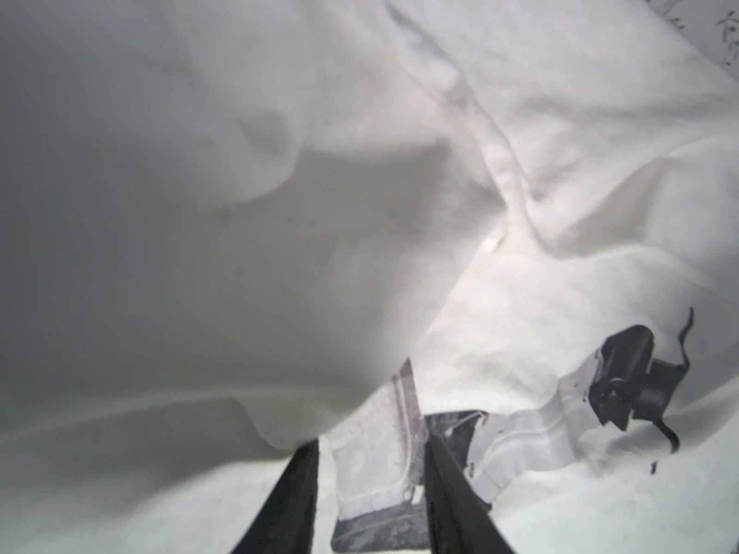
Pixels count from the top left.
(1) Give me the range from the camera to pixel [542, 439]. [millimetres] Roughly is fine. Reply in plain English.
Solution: Around 154 millimeters.
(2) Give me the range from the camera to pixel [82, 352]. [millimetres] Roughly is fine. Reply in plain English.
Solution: Around 76 millimeters.
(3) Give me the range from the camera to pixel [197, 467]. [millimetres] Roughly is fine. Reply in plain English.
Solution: Around 91 millimeters.
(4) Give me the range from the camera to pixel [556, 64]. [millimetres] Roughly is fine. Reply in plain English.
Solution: Around 126 millimeters.
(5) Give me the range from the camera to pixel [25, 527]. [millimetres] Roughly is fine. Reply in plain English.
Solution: Around 76 millimeters.
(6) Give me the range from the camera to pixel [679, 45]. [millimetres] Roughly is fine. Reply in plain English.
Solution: Around 150 millimeters.
